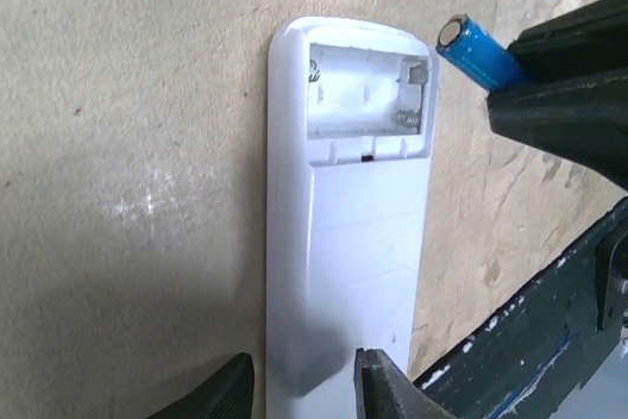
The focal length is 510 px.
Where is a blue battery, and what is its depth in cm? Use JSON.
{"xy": [469, 48], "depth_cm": 12.0}
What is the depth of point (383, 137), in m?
0.144
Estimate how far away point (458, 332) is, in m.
0.236
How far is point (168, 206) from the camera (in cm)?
12.2
